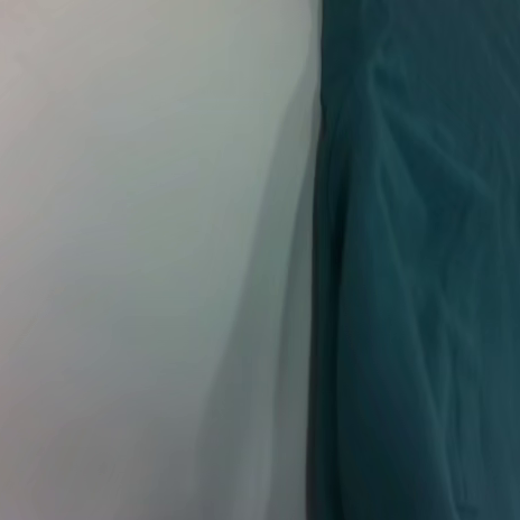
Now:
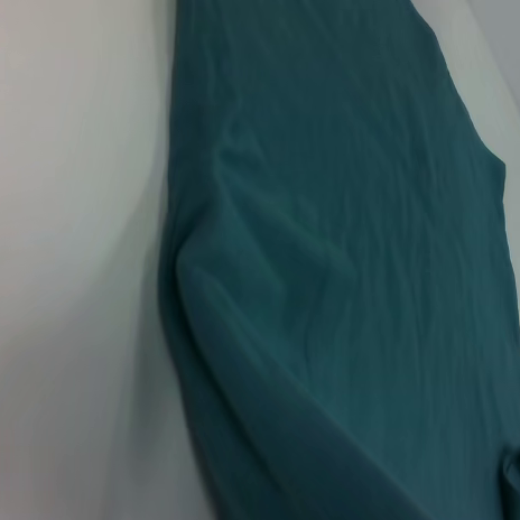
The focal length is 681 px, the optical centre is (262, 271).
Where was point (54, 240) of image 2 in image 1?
[227, 145]
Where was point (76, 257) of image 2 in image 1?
[246, 163]
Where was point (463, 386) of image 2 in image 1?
out of view
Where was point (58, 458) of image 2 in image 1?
[235, 348]
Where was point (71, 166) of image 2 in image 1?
[240, 75]
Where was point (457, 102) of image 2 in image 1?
out of view
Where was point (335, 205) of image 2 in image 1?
[472, 137]
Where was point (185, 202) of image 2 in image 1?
[339, 118]
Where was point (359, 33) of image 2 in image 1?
out of view
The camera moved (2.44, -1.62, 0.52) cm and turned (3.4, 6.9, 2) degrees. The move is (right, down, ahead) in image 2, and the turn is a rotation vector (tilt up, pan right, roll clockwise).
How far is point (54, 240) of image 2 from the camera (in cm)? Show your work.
In image 1: (227, 145)
Lens distortion: small
Corrected for the turn = (227, 145) rotated by (-3.4, -6.9, -2) degrees = (141, 188)
Shift in x = 141 - 54 = 87 px
Pixels from centre = 141 - 262 = -121 px
Depth = (focal length * move right - pixels from centre * move ahead) / shift = (681 * 2.44 - (-121) * 0.52) / 87 = (1661.64 - (-62.92)) / 87 = 1724.56 / 87 = 19.8 cm
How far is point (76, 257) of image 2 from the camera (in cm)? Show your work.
In image 1: (246, 163)
Lens distortion: small
Corrected for the turn = (246, 163) rotated by (-3.4, -6.9, -2) degrees = (161, 205)
Shift in x = 161 - 76 = 85 px
Pixels from centre = 161 - 262 = -101 px
Depth = (focal length * move right - pixels from centre * move ahead) / shift = (681 * 2.44 - (-101) * 0.52) / 85 = (1661.64 - (-52.52)) / 85 = 1714.16 / 85 = 20.2 cm
